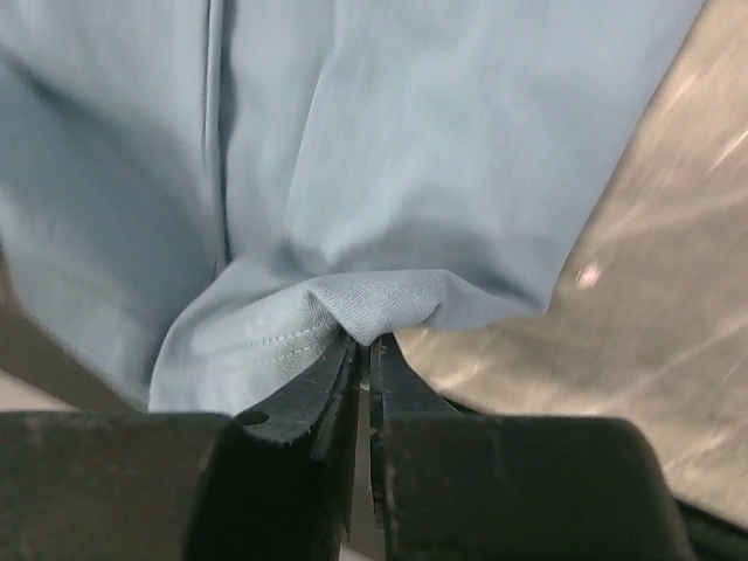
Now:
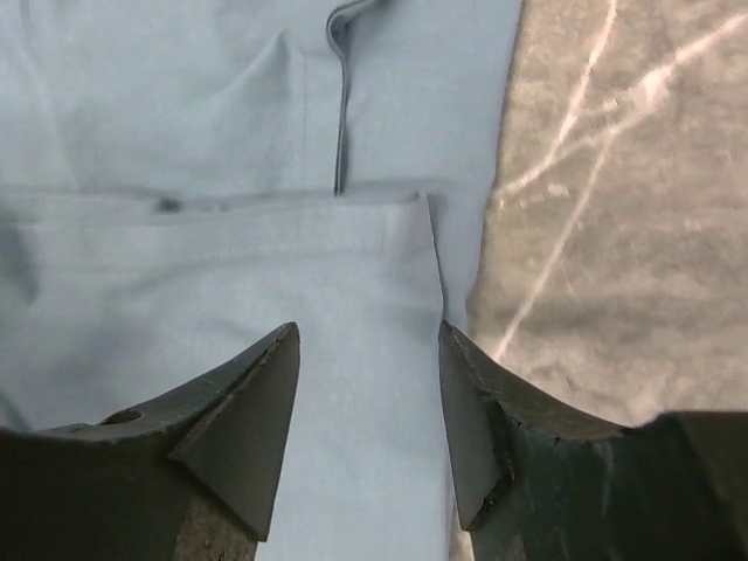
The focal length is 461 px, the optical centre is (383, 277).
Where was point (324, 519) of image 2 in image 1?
out of view
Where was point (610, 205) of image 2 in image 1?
out of view
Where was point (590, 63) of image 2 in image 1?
out of view
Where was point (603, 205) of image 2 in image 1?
out of view
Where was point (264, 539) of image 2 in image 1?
on the gripper
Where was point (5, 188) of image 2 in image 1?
out of view
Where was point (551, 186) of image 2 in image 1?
out of view
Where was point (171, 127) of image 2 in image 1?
out of view
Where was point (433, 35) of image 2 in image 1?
out of view
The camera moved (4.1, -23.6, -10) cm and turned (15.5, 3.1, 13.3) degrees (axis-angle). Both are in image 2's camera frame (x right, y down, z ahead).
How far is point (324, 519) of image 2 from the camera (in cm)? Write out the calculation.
In image 1: out of view, so can't triangulate
Depth by eye ≈ 25.1 cm
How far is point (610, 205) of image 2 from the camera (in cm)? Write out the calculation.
In image 1: out of view, so can't triangulate
Depth by eye ≈ 20.0 cm
